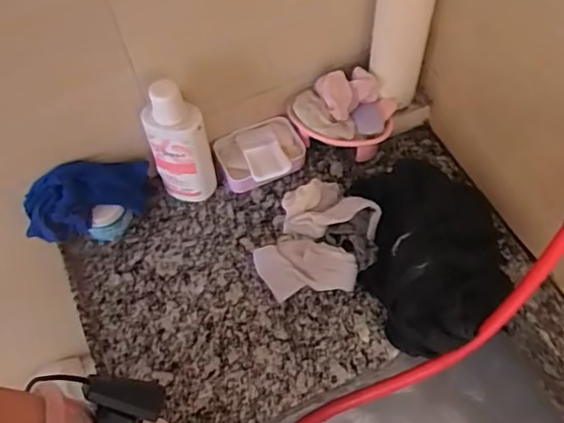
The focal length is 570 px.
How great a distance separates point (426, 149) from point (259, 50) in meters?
0.312

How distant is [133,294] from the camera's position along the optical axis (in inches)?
30.97

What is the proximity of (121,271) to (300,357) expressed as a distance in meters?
0.281

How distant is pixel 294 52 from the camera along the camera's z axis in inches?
31.60

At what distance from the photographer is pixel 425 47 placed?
835 millimetres

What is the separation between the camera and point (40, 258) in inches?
42.85

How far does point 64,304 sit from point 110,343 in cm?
40.9

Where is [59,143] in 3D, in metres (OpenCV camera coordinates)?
(-0.286, -0.088, 0.731)

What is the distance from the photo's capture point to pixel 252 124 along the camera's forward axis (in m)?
0.884

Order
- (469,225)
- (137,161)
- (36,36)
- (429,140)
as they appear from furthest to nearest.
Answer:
(429,140)
(137,161)
(469,225)
(36,36)

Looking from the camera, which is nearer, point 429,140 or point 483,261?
point 483,261

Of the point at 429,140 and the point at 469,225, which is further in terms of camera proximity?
the point at 429,140

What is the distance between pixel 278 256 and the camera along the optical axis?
0.779 m

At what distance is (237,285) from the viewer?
0.788 metres

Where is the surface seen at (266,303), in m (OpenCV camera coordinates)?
(-0.021, 0.125, 0.773)

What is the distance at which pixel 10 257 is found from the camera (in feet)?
3.522

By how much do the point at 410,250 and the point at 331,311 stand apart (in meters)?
0.135

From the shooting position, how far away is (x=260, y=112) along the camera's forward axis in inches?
34.34

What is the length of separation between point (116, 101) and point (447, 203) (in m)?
0.457

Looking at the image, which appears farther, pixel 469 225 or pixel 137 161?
pixel 137 161

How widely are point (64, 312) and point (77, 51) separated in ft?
2.080

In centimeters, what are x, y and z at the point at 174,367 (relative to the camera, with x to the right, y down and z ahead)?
(-13.9, 20.2, 73.3)

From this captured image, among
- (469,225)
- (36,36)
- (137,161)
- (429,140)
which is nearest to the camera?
(36,36)
